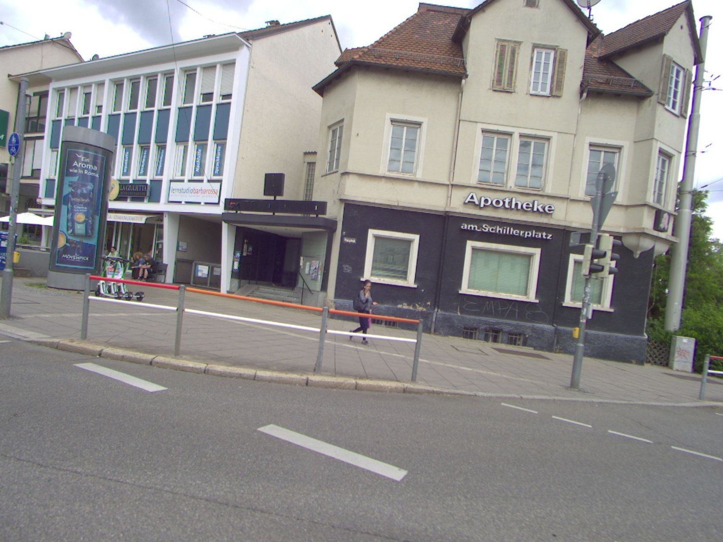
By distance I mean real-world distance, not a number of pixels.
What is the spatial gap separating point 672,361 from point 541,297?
17.6ft

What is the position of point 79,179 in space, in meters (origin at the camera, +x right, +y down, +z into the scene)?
(-8.54, -2.68, 13.24)

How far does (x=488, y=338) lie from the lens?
16.0 metres

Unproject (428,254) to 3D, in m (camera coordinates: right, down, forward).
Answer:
(2.37, -0.56, 15.96)

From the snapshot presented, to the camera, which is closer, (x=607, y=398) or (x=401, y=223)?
(x=607, y=398)

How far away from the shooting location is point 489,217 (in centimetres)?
1579

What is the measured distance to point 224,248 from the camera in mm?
18418

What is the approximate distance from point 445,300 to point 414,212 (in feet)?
10.5

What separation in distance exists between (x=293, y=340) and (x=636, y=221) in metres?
12.9

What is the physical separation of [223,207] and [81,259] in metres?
5.98

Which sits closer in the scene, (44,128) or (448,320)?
(448,320)

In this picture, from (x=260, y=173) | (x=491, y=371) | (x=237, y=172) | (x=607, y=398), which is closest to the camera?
(x=607, y=398)

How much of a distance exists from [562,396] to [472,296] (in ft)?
25.9

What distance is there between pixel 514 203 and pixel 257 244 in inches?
419

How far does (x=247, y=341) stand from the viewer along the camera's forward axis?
880 centimetres

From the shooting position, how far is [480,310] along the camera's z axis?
1586 cm

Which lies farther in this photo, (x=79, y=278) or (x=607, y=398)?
(x=79, y=278)

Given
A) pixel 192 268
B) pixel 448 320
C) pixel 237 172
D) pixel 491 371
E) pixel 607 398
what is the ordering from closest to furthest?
1. pixel 607 398
2. pixel 491 371
3. pixel 448 320
4. pixel 237 172
5. pixel 192 268

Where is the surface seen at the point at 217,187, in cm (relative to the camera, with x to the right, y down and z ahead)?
(-598, -335, 1839)

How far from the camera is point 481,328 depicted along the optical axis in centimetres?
1578

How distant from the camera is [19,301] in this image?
33.0 feet

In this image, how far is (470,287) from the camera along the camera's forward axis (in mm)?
16052

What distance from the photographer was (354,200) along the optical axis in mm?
15758
